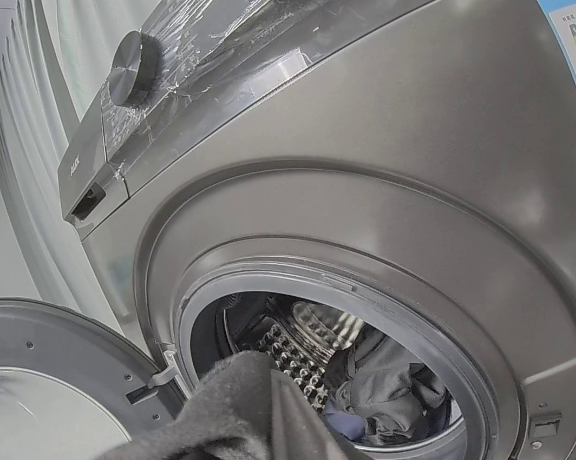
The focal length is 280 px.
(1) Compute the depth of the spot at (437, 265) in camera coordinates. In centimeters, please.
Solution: 14.1
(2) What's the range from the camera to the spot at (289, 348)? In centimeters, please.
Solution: 56.7
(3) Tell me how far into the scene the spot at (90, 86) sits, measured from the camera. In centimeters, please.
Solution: 102.6
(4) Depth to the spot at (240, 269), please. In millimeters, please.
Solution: 207
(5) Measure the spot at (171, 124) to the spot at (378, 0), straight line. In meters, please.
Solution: 0.152
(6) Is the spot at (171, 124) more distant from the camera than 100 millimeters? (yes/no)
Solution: Yes
